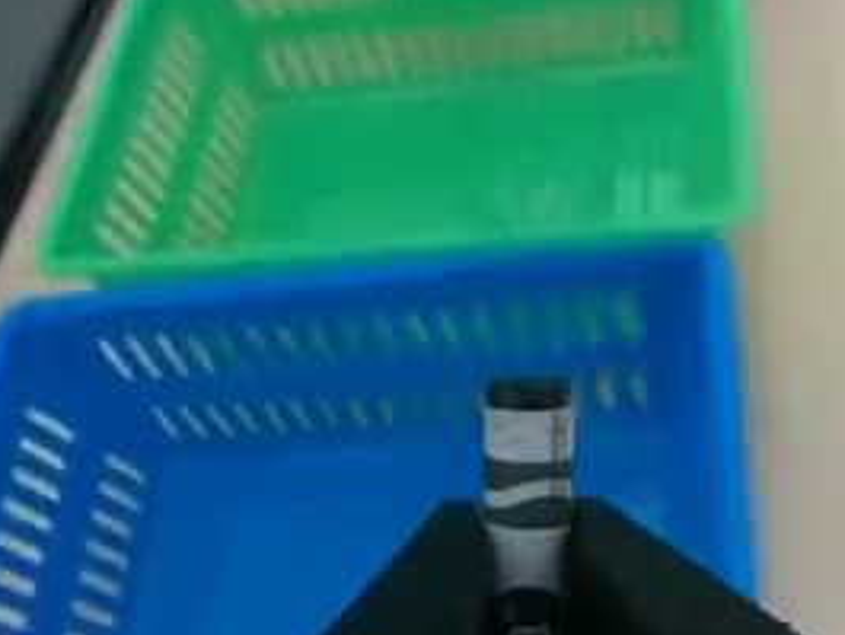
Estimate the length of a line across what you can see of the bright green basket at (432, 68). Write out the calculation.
Actual size ~ 15.1 cm
Opposite edges: (102, 85), (744, 33)
Apparent size = sqrt((744 - 102)**2 + (85 - 33)**2) = 644 px
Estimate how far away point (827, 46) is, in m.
0.271
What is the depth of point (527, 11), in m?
0.276
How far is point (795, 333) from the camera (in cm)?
23.3
